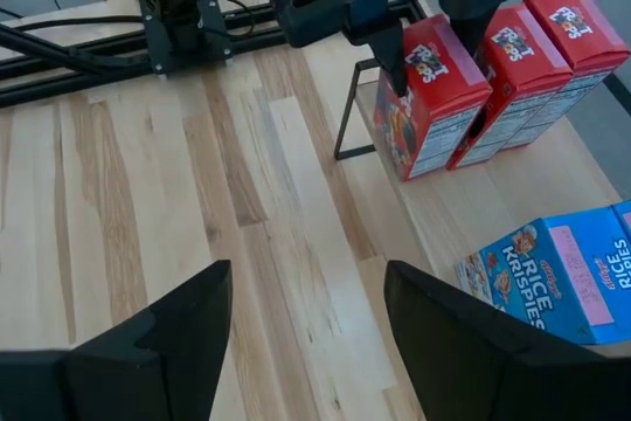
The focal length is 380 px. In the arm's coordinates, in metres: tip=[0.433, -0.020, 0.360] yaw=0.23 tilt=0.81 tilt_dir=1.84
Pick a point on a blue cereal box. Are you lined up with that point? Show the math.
Blue cereal box: pixel (557, 275)
Where the gripper would land if it went straight down: (297, 365)
Error right in the image ≈ 0.144 m
Error up in the image ≈ 0.029 m
Image right, in the arm's axes = (cos(yaw), sin(yaw)) = (cos(0.23), sin(0.23)) = (0.974, 0.228)
Image up, in the arm's axes = (-sin(yaw), cos(yaw)) = (-0.228, 0.974)
Move = error right * image right + error up * image up = 0.144 * (0.974, 0.228) + 0.029 * (-0.228, 0.974) = (0.134, 0.061) m
New position = tip + move = (0.433, -0.020) + (0.134, 0.061) = (0.567, 0.041) m
Length of the move = sqrt(0.134^2 + 0.061^2) = 0.147 m
Lined up (within 0.02 m)? 0.147 >= 0.02, so no
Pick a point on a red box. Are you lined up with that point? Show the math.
Red box: pixel (594, 50)
Where the gripper would land if it went straight down: (297, 365)
Error right in the image ≈ 0.209 m
Error up in the image ≈ 0.184 m
Image right, in the arm's axes = (cos(yaw), sin(yaw)) = (cos(0.23), sin(0.23)) = (0.974, 0.228)
Image up, in the arm's axes = (-sin(yaw), cos(yaw)) = (-0.228, 0.974)
Move = error right * image right + error up * image up = 0.209 * (0.974, 0.228) + 0.184 * (-0.228, 0.974) = (0.162, 0.227) m
New position = tip + move = (0.433, -0.020) + (0.162, 0.227) = (0.595, 0.207) m
Length of the move = sqrt(0.162^2 + 0.227^2) = 0.279 m
Lined up (within 0.02 m)? 0.279 >= 0.02, so no
